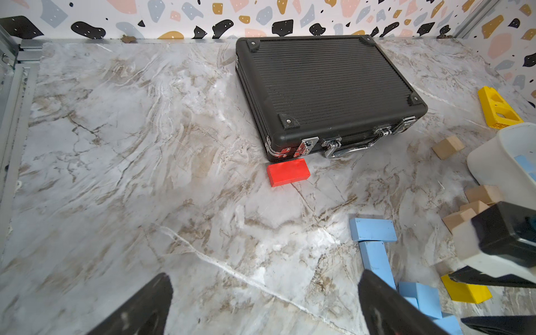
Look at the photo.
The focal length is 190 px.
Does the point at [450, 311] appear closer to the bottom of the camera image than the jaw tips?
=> yes
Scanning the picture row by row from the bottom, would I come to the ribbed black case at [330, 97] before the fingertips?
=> no
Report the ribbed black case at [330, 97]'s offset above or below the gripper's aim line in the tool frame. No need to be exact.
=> 56 millimetres up
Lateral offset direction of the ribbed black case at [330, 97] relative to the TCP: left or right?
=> right
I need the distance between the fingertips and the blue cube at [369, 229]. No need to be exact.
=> 225 millimetres
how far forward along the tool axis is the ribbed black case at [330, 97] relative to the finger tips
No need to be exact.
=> 252 millimetres
